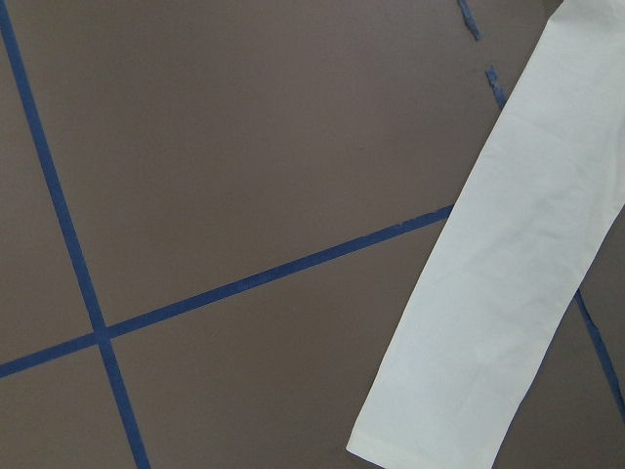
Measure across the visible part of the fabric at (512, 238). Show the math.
True size ≈ 13.1 cm
Edges: (454, 209), (583, 274)
Size in the image = √((583 - 454)² + (274 - 209)²) = 144 px
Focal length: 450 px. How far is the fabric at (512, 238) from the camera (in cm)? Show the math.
Depth = focal length · true size / size in the image = 450 · 13.1 / 144 = 40.9 cm
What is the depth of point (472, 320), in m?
0.391
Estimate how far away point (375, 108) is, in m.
0.406
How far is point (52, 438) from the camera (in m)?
0.347
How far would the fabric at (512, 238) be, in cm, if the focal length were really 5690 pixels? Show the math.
Depth = focal length · true size / size in the image = 5690 · 13.1 / 144 = 517.6 cm
